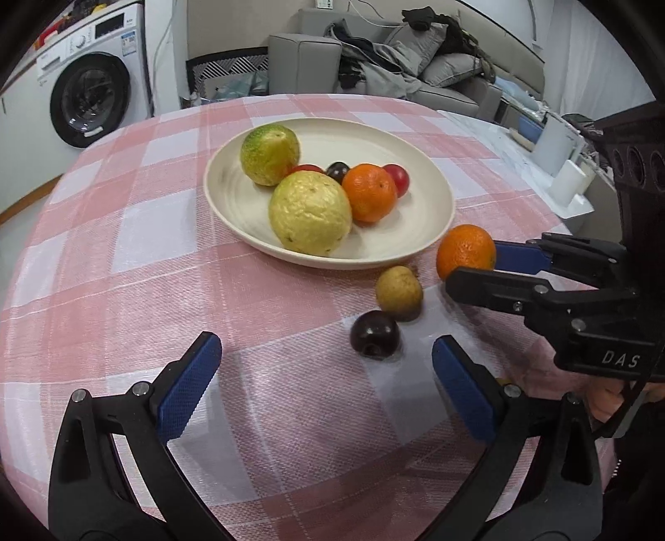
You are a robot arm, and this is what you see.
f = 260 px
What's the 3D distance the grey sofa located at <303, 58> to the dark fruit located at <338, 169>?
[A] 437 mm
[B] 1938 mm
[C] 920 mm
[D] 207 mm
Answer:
C
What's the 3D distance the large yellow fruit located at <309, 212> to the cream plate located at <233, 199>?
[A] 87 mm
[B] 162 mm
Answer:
A
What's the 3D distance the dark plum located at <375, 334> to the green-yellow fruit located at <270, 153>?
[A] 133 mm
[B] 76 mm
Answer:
A
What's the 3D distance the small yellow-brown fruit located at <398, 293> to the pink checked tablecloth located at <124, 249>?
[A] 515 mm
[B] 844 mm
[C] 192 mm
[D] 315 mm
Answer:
C
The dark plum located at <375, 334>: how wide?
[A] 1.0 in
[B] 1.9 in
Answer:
A
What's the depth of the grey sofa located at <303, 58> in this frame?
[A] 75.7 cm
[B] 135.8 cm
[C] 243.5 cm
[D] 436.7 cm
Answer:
A
